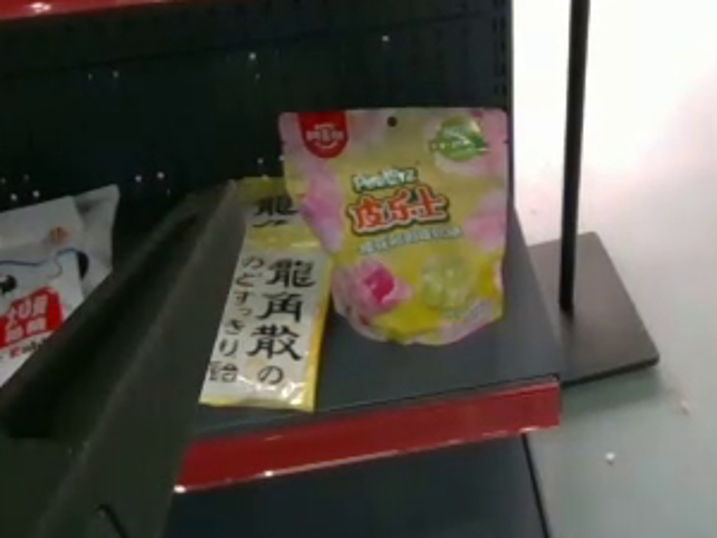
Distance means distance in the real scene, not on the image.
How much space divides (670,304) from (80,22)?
0.98m

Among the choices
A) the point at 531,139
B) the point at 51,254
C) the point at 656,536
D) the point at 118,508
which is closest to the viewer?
the point at 118,508

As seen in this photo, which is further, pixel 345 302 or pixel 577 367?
pixel 577 367

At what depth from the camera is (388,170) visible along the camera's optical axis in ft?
1.95

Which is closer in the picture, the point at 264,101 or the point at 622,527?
the point at 264,101

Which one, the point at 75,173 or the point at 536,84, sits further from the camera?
the point at 536,84

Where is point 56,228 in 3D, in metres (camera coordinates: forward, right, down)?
(0.767, -0.268, -0.037)

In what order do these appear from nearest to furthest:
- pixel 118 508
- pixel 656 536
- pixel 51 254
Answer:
1. pixel 118 508
2. pixel 51 254
3. pixel 656 536

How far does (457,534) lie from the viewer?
0.97m

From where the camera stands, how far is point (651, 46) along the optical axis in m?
1.70

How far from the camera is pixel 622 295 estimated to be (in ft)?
4.06

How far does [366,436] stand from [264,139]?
32.5cm

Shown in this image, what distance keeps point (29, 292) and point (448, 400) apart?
369 mm

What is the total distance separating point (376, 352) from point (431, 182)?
17.0 centimetres

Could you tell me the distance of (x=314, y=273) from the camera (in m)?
0.72

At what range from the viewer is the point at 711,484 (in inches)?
42.21

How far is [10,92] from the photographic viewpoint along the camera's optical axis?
766 mm

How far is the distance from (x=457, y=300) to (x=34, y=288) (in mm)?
364

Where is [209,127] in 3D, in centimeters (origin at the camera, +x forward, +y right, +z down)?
(80.3, -14.1, -13.8)

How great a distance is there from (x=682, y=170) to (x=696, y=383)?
0.48 metres

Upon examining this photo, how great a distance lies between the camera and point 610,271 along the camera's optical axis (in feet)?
4.15

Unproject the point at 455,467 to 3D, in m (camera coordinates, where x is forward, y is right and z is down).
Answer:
(1.018, 0.130, 0.257)

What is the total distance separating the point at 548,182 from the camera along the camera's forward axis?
1520mm
